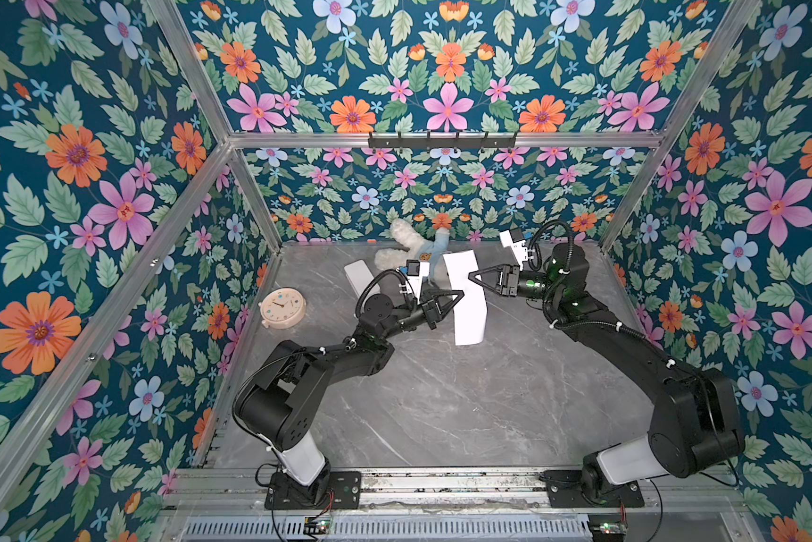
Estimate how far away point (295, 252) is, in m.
1.217
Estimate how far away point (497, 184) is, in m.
1.087
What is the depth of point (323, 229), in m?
1.215
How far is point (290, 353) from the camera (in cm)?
50.3
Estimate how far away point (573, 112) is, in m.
0.906
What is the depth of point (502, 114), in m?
0.909
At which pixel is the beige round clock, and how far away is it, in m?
(281, 308), 1.024 m
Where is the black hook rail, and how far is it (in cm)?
(400, 142), 93.5 cm
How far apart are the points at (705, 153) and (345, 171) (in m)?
0.939
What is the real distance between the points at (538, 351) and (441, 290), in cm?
40.2
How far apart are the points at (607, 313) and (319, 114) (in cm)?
82.7
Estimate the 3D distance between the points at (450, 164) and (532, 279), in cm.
49.6
